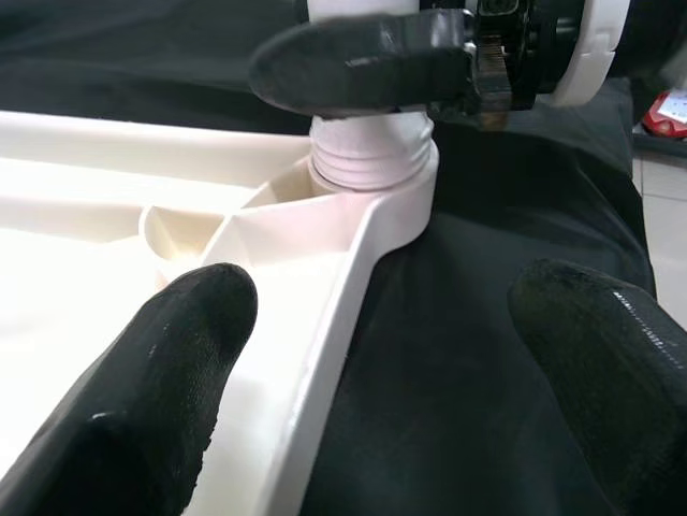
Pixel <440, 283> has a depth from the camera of 17.6 cm.
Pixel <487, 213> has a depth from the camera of 19.7 cm.
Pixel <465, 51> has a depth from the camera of 11.8 cm.
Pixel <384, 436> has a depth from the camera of 14.0 cm.
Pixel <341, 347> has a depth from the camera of 14.9 cm.
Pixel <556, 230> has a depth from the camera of 18.8 cm.
